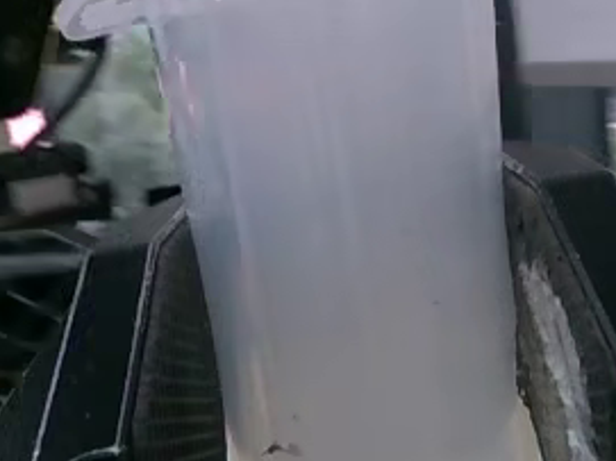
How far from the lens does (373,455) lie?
0.298 feet

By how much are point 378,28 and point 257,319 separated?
1.17 inches

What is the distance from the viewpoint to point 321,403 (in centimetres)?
8.8

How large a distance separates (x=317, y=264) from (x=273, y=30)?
0.02 meters

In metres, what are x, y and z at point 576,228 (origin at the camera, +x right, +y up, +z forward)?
(0.022, 0.000, 0.075)

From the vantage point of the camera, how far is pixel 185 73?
8.3cm

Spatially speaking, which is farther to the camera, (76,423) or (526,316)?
(526,316)

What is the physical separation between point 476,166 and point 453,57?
1.1 cm

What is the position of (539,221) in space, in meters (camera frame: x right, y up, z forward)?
(0.020, 0.001, 0.079)

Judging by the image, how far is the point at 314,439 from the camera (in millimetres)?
90

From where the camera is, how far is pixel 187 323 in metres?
0.08

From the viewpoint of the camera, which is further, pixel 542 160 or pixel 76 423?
pixel 542 160

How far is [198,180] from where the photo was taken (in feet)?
0.28

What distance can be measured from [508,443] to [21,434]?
0.05m

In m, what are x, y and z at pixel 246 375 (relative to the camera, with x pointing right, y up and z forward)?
(-0.006, -0.014, 0.090)

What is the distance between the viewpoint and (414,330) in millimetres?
86

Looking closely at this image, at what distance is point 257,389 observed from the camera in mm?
90

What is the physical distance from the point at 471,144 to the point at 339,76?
0.01 metres

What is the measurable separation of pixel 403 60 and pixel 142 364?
34 millimetres

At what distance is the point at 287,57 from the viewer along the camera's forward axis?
0.257ft
